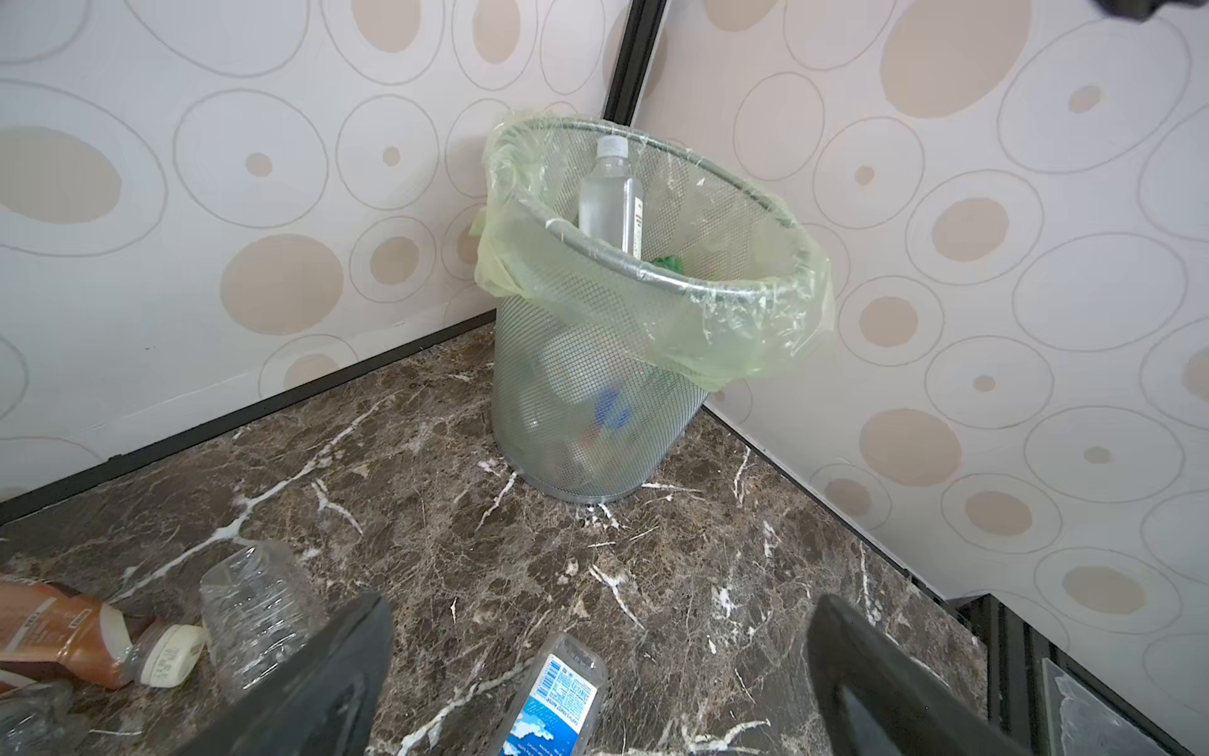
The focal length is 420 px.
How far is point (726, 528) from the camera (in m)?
0.49
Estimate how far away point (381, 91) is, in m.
0.38
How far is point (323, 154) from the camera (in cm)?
37.3
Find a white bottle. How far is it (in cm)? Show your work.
Location: (611, 190)
Edges: (580, 195), (642, 197)
Span in pixels = √((642 − 580)² + (197 − 195)²) = 62 px
Physical span ≈ 6.1 cm
Depth = focal length × physical span / span in pixels = 420 × 6.1 / 62 = 41.3 cm
